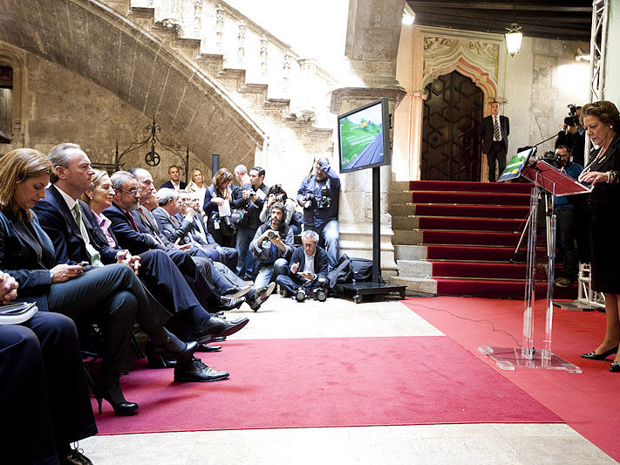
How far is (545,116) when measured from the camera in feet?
37.9

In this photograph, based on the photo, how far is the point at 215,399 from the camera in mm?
2706

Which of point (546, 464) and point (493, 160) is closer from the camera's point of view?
point (546, 464)

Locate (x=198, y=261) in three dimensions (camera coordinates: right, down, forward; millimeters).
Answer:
(-854, 220, 4262)

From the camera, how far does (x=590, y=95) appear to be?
19.4 feet

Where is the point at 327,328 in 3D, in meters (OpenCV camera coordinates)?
(0.14, 0.78, 4.48)

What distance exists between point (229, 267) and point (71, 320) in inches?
195

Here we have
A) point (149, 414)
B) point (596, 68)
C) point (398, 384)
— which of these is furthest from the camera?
point (596, 68)

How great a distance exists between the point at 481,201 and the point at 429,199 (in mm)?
749

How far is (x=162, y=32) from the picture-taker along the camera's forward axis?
8.39 metres

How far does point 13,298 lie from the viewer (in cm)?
187

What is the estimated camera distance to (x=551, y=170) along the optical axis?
10.4 ft

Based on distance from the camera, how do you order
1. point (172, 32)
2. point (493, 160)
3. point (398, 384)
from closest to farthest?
point (398, 384), point (172, 32), point (493, 160)

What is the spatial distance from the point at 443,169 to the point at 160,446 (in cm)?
1046

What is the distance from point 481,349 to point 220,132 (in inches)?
262

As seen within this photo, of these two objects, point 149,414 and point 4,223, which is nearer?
point 4,223

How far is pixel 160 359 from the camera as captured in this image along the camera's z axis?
11.1 ft

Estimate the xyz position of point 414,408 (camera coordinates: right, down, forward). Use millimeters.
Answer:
(486, 817, 2564)

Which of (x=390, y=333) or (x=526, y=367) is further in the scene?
(x=390, y=333)

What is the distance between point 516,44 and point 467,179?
11.8 feet

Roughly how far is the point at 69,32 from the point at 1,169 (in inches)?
325

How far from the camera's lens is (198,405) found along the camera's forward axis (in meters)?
2.61

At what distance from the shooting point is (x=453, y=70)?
11.5m
